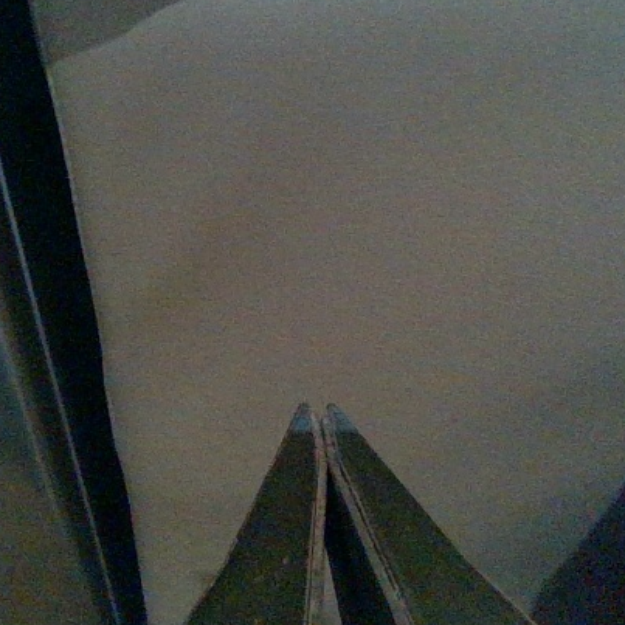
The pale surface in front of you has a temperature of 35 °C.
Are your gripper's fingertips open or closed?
Closed
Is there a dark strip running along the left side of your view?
Yes, there is.
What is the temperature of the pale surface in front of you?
The pale surface is at 35 °C.
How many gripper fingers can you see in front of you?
Two
